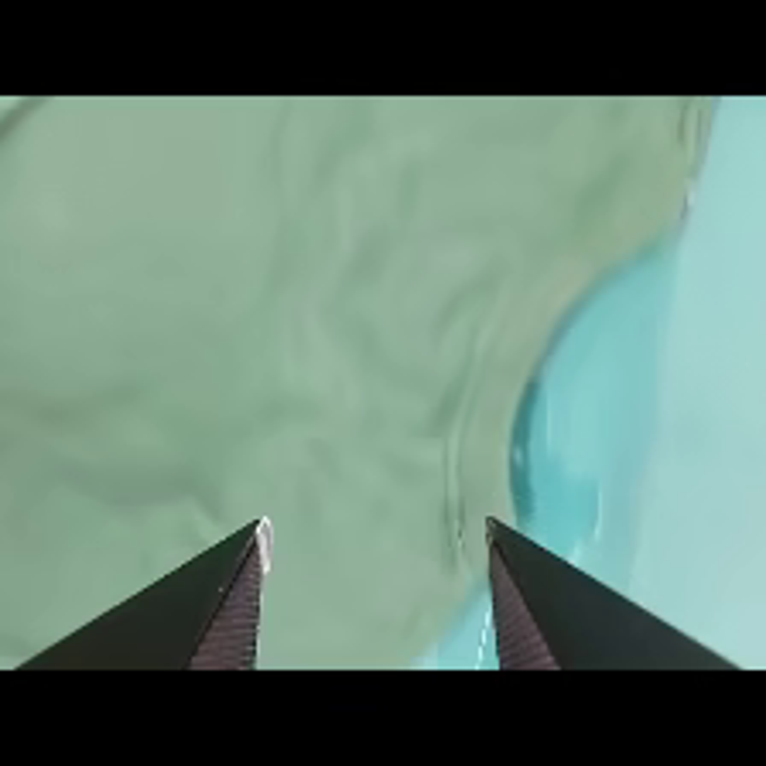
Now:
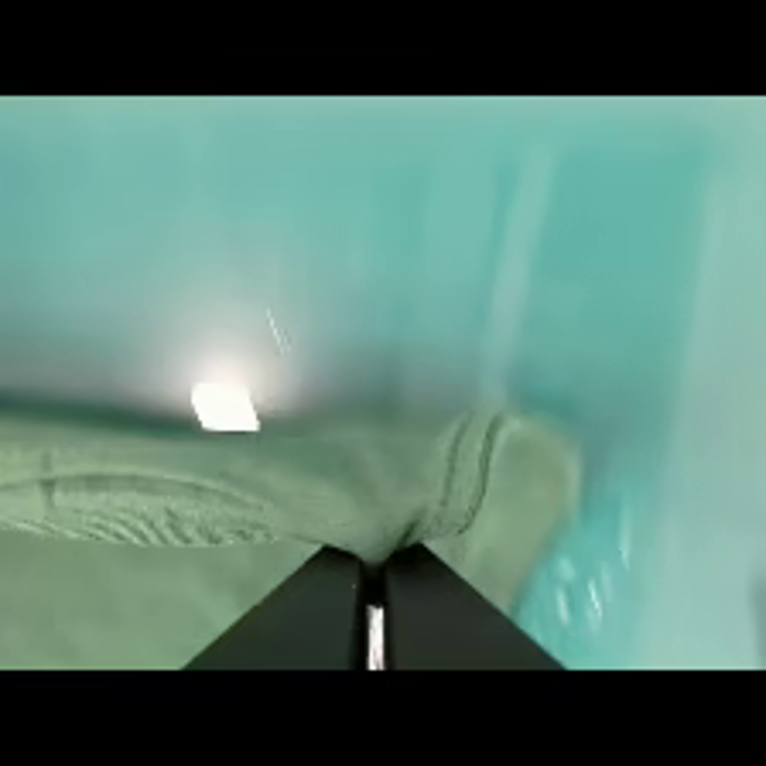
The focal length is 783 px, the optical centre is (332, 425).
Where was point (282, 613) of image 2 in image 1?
on the gripper
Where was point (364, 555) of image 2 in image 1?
on the gripper
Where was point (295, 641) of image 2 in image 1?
on the gripper
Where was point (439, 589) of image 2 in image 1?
on the gripper
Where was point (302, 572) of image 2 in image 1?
on the gripper
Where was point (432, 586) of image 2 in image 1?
on the gripper
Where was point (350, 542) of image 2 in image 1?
on the gripper
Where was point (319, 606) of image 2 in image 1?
on the gripper
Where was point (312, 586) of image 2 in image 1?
on the gripper
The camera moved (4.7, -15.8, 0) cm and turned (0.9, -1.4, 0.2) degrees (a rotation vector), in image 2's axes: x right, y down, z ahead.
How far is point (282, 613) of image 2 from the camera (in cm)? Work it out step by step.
Same point in image 1: it moves with the camera, so can't triangulate
Depth by eye ≈ 12.0 cm
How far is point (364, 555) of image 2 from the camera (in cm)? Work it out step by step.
Same point in image 1: it moves with the camera, so can't triangulate
Depth by eye ≈ 14.8 cm
